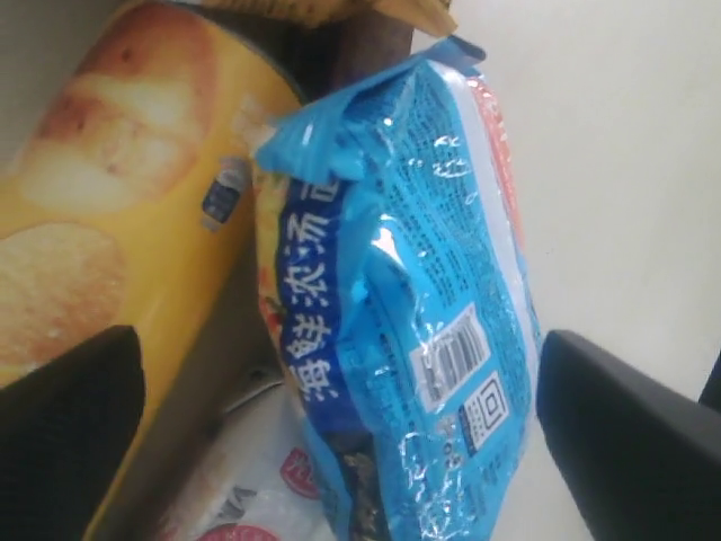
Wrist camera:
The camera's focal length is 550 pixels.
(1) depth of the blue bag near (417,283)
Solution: It's roughly 14.3 cm from the lens.
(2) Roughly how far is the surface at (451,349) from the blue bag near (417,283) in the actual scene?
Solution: Around 2.2 cm.
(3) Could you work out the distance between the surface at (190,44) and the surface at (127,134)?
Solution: Roughly 3.1 cm in a straight line.
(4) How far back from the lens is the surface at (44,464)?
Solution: About 8.3 cm from the camera.
